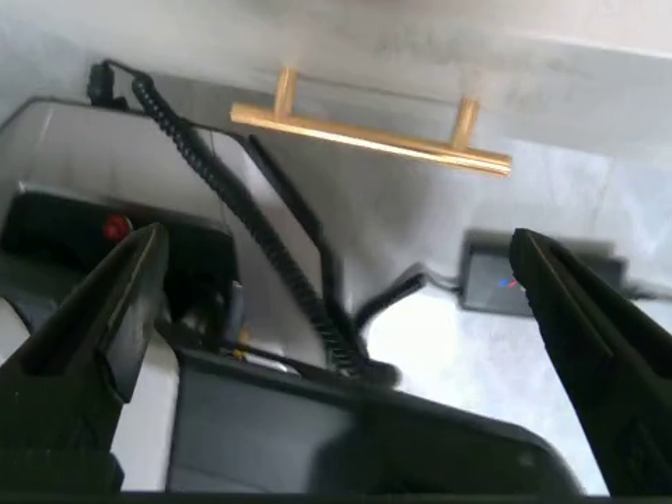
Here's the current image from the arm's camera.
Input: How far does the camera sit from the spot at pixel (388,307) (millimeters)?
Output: Estimated at 763mm.
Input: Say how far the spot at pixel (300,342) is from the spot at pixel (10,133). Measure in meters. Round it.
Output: I'd say 0.41m.
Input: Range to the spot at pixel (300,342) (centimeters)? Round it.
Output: The spot at pixel (300,342) sits about 52cm away.
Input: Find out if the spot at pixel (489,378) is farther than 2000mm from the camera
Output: No
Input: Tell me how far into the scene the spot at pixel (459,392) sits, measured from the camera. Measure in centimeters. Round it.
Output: Depth: 79cm.
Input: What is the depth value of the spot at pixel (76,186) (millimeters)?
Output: It's roughly 500mm from the lens.
